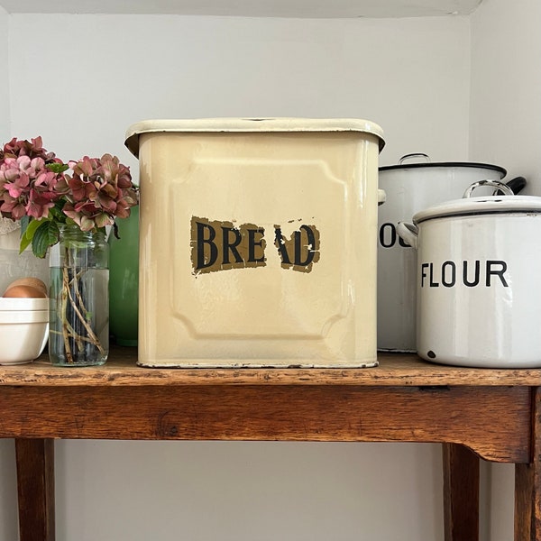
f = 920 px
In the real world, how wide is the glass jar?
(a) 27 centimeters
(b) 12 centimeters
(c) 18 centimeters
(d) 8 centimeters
d
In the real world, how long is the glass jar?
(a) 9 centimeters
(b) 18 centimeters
b
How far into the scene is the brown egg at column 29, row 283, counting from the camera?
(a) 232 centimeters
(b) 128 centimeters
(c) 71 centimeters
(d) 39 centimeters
b
